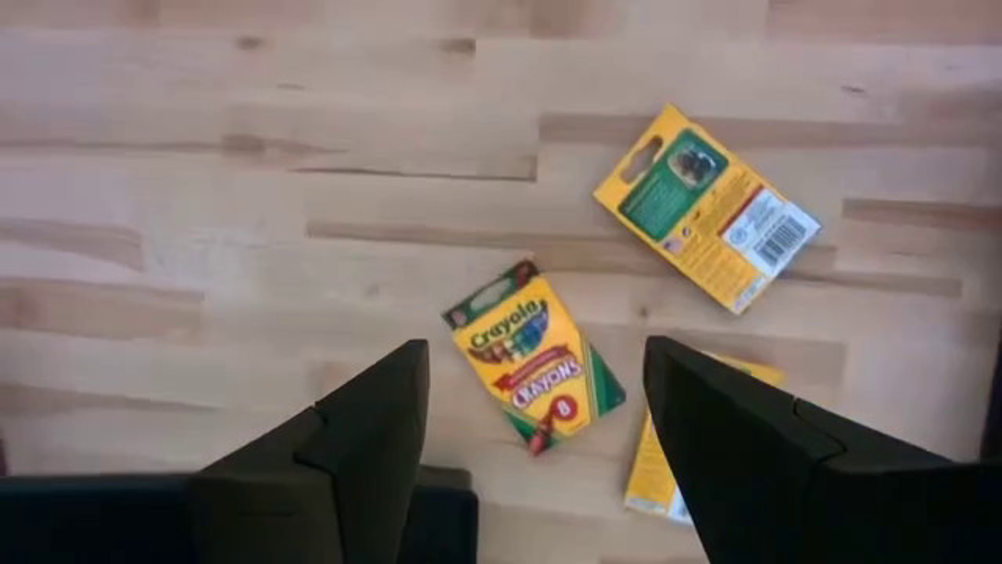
the crayon box estimated length: 0.111 m
grip width for the crayon box: 0.073 m
the crayon box z-depth: 0.330 m
